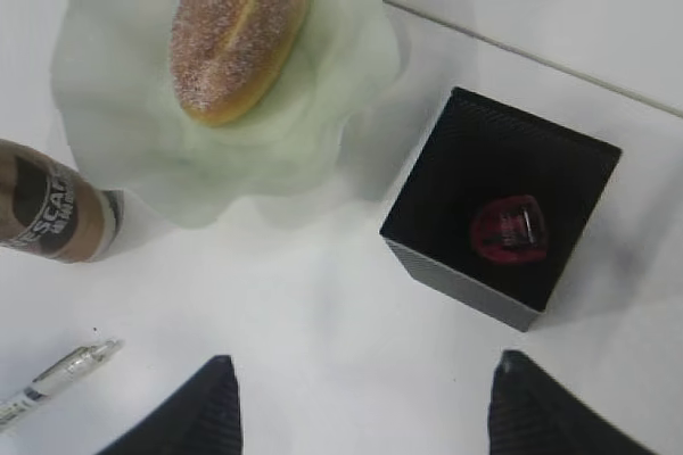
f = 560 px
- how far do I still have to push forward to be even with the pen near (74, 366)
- 7.8 in from the fingertips.
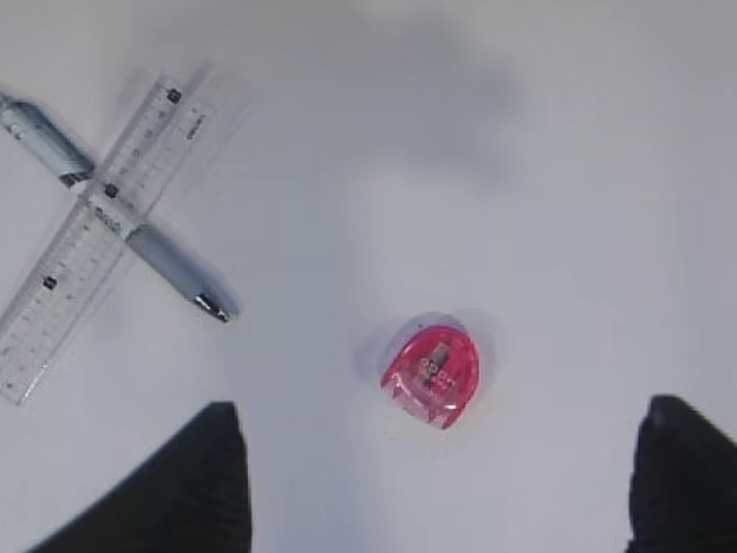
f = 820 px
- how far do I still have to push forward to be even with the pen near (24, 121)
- 10.2 in from the fingertips.
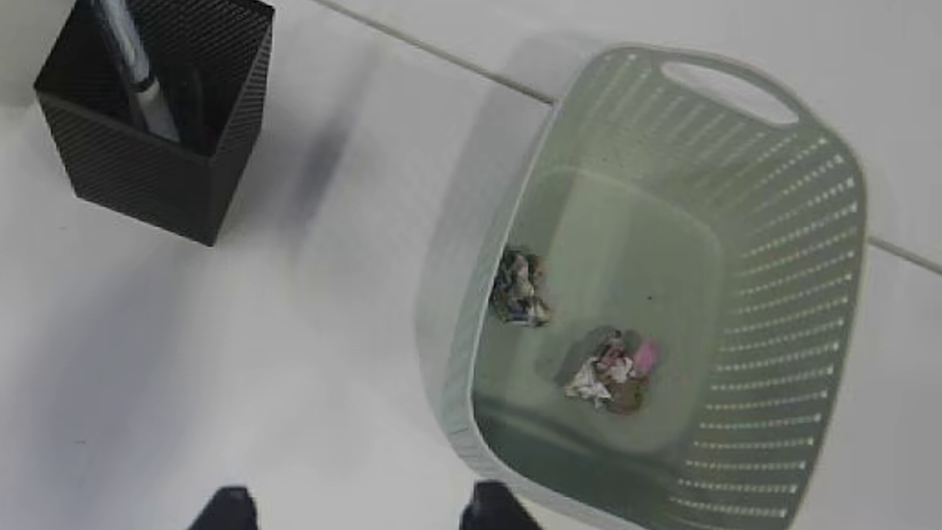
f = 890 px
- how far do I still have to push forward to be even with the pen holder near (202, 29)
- 12.1 in from the fingertips.
